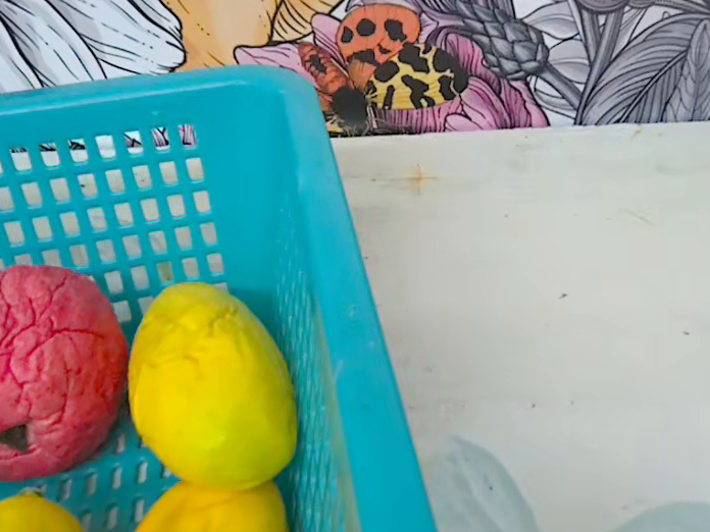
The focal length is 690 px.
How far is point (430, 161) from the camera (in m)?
0.425
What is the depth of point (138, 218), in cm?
29.6
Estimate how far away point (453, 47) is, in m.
0.456
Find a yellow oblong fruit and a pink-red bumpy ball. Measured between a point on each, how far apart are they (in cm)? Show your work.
Yellow oblong fruit: at (210, 372), depth: about 20.1 cm
Pink-red bumpy ball: at (20, 347), depth: about 22.1 cm
Offset across the image: about 6.7 cm
Depth offset = 22.1 - 20.1 = 2.0 cm
Distance = sqrt(offset across the image^2 + depth offset^2) = sqrt(6.7^2 + 2.0^2) = 7.0 cm
